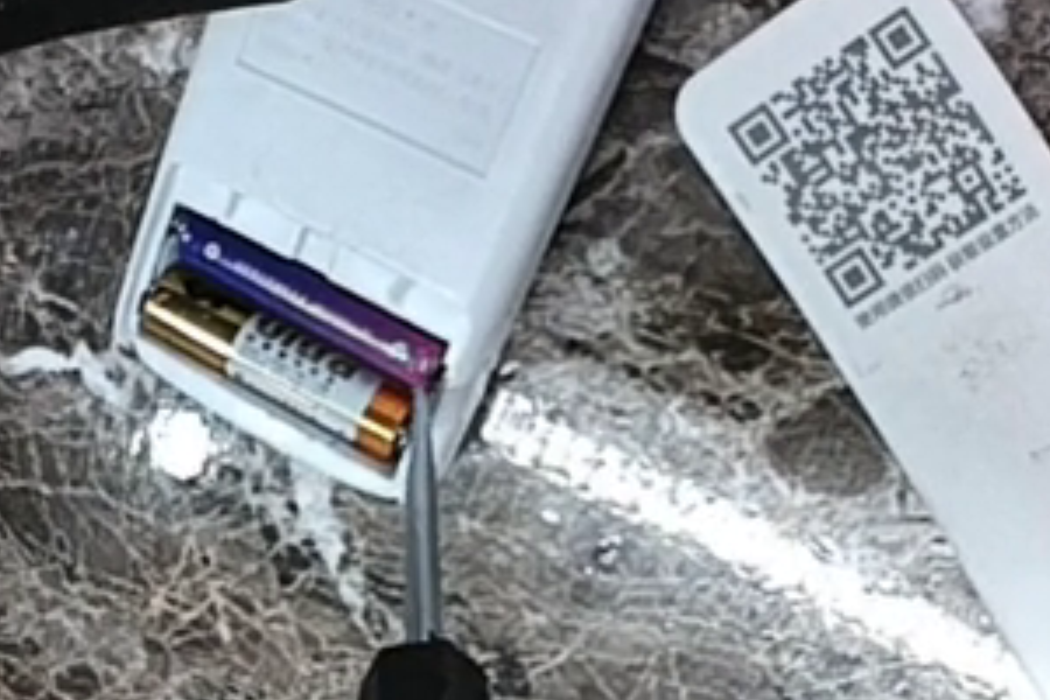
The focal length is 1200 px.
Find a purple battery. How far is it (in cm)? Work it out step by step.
Location: (267, 281)
Endpoints: (174, 231), (440, 371)
Size in pixels = √((440 - 174)² + (371 - 231)²) = 301 px
Physical size ≈ 4.3 cm
Distance from the camera = focal length × physical size / size in pixels = 1200 × 4.3 / 301 = 17.1 cm
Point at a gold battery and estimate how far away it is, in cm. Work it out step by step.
Location: (229, 337)
Endpoints: (151, 294), (407, 432)
Size in pixels = √((407 - 151)² + (432 - 294)²) = 291 px
Physical size ≈ 4.2 cm
Distance from the camera = focal length × physical size / size in pixels = 1200 × 4.2 / 291 = 17.3 cm
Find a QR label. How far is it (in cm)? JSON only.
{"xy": [897, 187], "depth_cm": 12.6}
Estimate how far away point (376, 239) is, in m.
0.154
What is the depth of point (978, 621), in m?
0.156
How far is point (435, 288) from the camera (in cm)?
15.4
